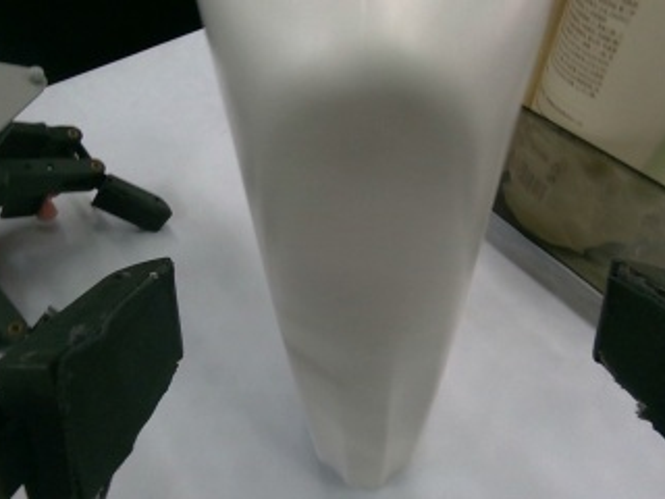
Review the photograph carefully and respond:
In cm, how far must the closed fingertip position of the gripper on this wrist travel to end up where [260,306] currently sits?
14.4

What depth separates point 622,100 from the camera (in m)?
0.178

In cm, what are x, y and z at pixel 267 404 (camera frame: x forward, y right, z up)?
(21.3, -3.1, -7.3)

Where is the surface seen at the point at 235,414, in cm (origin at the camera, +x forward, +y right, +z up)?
(21.1, -4.5, -7.7)

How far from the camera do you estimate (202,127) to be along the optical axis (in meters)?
0.341

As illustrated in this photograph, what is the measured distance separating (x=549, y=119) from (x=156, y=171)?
0.248 metres

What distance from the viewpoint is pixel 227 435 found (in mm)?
205

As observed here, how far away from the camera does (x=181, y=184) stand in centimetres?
30.6

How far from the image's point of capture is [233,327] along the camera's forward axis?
23.8 centimetres

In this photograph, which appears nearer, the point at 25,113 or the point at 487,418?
the point at 487,418

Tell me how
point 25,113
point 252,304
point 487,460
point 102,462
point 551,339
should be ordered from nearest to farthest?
point 102,462
point 487,460
point 551,339
point 252,304
point 25,113

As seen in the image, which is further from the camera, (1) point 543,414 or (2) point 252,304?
(2) point 252,304

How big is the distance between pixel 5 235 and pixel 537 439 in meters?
0.321

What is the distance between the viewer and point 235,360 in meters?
0.227

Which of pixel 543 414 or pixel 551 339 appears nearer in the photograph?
pixel 543 414

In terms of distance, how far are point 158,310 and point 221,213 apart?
21.4 cm

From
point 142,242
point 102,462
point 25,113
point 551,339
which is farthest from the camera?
point 25,113

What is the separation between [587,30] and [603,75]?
0.019 meters

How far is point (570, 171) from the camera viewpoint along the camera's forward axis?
8.23 inches

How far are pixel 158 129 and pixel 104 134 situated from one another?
0.134ft

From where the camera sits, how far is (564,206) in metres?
0.224

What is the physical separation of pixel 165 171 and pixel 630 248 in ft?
0.922

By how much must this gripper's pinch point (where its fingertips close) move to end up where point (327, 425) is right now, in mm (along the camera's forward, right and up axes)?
(35, -14, -51)

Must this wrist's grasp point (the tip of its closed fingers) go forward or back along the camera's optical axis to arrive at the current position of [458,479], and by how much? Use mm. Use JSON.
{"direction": "forward", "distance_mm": 75}

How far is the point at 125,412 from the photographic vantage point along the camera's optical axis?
0.231 ft

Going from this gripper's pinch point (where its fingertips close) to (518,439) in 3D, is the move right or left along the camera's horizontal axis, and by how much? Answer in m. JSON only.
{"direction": "right", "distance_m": 0.069}

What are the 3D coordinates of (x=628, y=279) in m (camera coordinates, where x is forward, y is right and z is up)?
(0.077, 0.052, -0.005)
